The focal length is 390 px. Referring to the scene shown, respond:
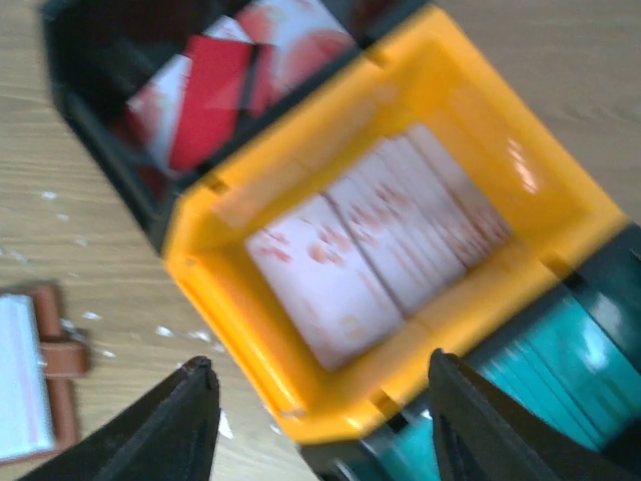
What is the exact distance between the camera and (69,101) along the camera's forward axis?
219 millimetres

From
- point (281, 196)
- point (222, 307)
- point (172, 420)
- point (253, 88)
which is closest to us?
point (172, 420)

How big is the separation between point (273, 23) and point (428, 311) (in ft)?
0.652

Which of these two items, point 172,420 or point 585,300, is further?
point 585,300

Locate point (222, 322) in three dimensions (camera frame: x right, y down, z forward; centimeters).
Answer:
(-5.1, 4.1, 20.0)

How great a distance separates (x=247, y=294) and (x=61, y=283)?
0.136 metres

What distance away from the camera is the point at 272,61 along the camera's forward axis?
0.243m

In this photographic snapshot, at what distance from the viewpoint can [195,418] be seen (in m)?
0.082

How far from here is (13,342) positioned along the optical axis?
0.774 ft

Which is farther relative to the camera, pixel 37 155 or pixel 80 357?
pixel 37 155

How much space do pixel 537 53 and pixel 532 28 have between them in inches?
0.66

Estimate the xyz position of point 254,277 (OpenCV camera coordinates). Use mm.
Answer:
(-39, 20, 225)

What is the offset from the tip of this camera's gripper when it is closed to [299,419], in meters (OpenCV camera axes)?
(-0.011, 0.052, 0.091)

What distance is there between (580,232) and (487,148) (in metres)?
0.059

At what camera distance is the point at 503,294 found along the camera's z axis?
15.8 cm

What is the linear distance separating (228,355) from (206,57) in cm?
18.7

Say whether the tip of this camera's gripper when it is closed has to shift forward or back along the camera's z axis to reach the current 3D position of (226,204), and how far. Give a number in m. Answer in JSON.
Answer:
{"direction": "forward", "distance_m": 0.083}

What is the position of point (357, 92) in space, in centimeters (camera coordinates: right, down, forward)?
(1.5, -6.4, 16.8)

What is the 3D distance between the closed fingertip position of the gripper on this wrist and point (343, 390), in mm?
98

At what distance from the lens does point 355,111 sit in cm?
18.2

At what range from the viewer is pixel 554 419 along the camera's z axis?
0.211m

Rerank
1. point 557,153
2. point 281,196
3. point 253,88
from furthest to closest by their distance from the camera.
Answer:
1. point 253,88
2. point 281,196
3. point 557,153

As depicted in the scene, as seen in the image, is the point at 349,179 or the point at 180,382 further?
the point at 349,179

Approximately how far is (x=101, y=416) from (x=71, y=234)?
0.117 metres

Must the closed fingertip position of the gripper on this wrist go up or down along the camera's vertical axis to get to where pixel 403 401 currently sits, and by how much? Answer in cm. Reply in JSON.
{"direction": "down", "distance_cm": 3.0}

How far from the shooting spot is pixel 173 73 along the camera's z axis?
0.251m

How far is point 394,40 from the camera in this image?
0.546ft
